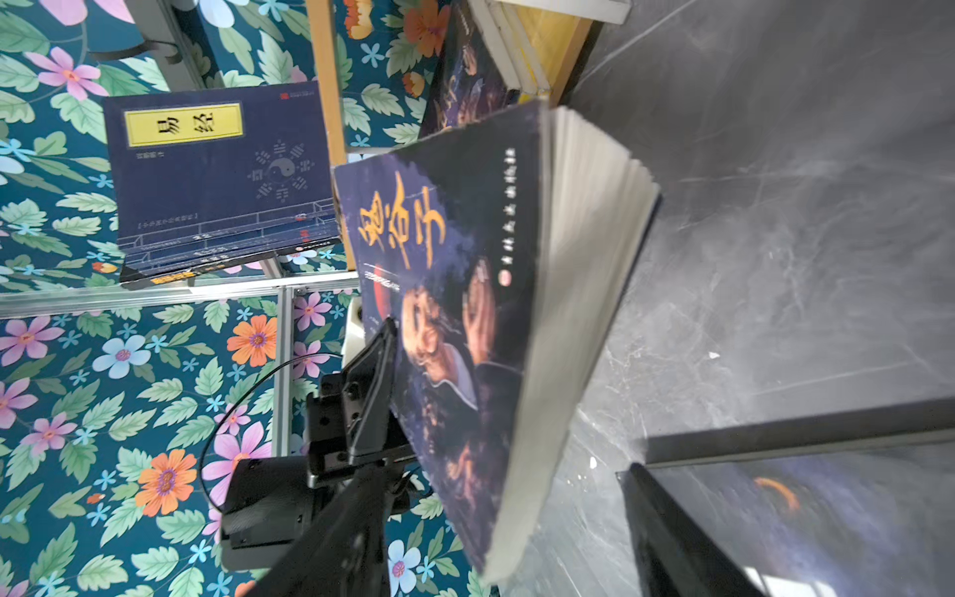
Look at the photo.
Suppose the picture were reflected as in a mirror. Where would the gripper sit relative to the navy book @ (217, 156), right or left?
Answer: left
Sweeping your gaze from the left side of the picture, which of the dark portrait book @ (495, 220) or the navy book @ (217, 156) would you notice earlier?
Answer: the navy book
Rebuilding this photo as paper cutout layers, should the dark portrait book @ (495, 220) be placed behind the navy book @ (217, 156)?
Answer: no
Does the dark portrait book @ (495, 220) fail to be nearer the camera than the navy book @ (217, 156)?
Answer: no
